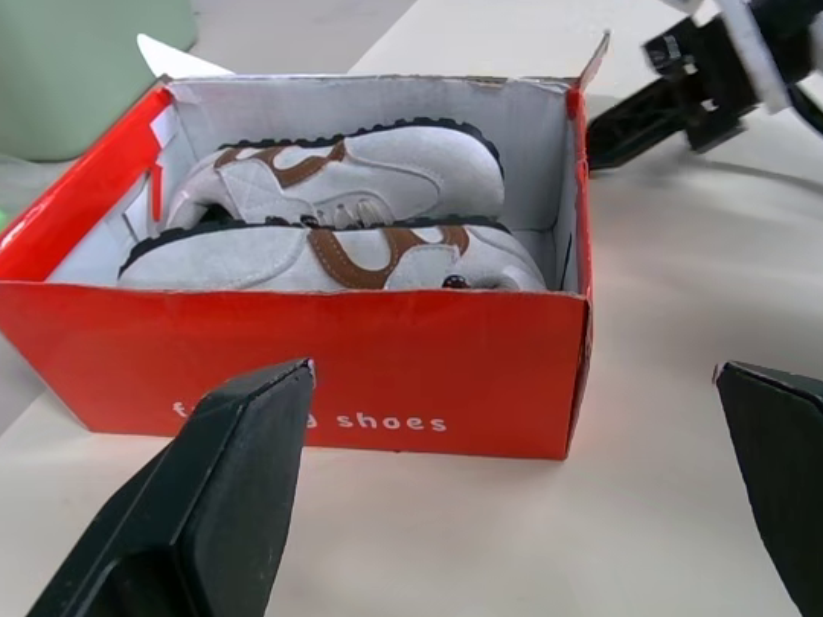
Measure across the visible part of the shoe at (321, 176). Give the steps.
Real span ≈ 14.4 cm
Edges: (182, 185), (500, 166)
Span in the image = sqrt((500 - 182)^2 + (185 - 166)^2) = 319 px
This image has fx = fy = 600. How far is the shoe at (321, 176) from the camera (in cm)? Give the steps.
Distance from the camera = focal length * real span / span in the image = 600 * 14.4 / 319 = 27.1 cm
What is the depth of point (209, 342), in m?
0.193
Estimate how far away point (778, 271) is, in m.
0.293
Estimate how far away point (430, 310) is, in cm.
17.5
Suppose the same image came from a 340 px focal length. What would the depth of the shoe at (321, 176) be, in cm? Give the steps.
Distance from the camera = focal length * real span / span in the image = 340 * 14.4 / 319 = 15.3 cm
